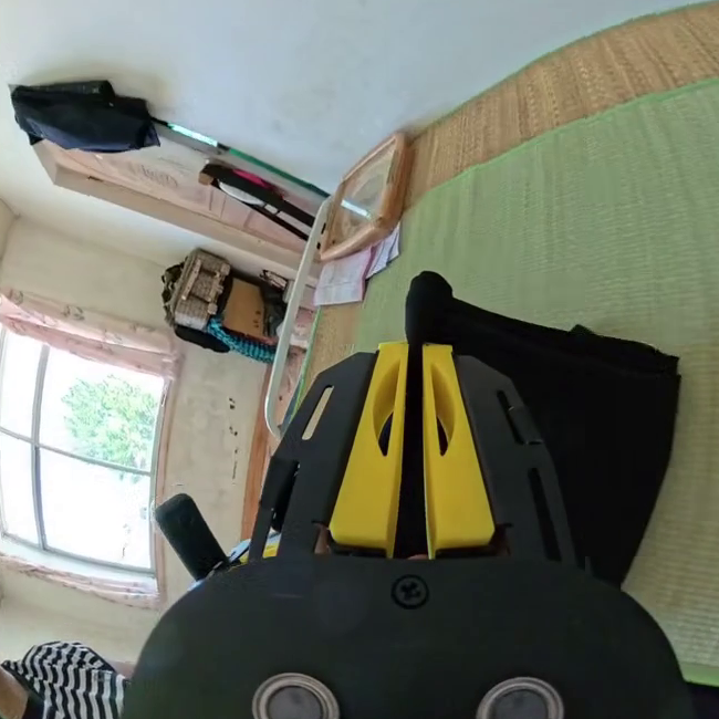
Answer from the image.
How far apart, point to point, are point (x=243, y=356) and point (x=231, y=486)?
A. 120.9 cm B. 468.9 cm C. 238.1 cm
A

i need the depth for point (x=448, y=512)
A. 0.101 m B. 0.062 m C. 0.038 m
B

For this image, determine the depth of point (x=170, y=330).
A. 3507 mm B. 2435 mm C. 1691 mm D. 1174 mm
B

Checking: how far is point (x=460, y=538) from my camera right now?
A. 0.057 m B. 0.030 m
A

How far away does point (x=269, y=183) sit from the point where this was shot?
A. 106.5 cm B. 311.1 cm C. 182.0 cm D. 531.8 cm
A

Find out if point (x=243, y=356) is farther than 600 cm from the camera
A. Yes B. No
B

